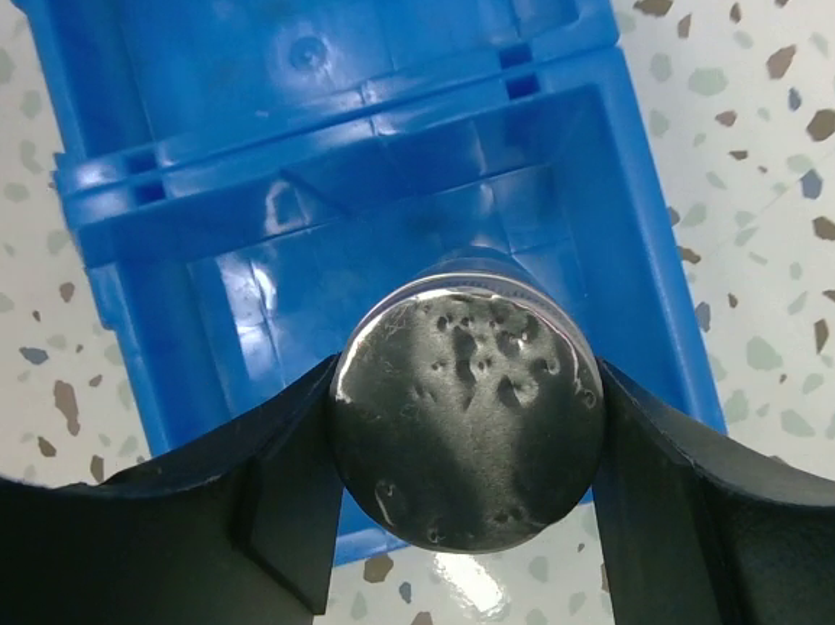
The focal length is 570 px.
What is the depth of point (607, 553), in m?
0.118
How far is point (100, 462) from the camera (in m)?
0.311
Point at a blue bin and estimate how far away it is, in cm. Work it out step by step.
Pixel: (297, 122)
Edges: (63, 200), (654, 174)
Size in pixels = √((654 - 63)² + (200 - 174)²) = 592 px
Physical size ≈ 20.5 cm
Depth = focal length · physical size / size in pixels = 570 · 20.5 / 592 = 19.7 cm
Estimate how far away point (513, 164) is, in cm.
28.6
